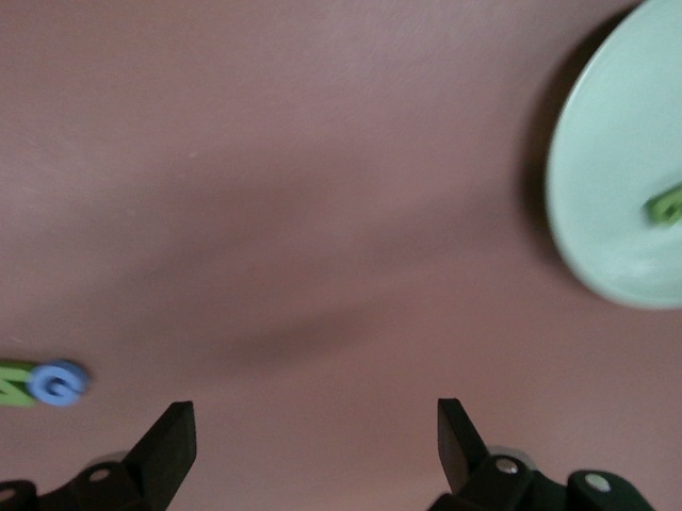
Prompt: What's the range from the camera to point 268,26? [m] Number only.
Response: 0.224

Prompt: If I drew a straight line from point 367,230 to the mint plate @ 607,193, how long would it be? [m] Number only.
Response: 0.159

Prompt: how far is point 139,464 from point 313,431 in real life
[m] Number only.
Response: 0.220

Prompt: What is the range offset of point 367,230 behind point 139,464? [m] Number only.
Response: 0.154

Prompt: What is the direct line distance between point 315,117 and point 452,300? [m] Number only.
Response: 0.153

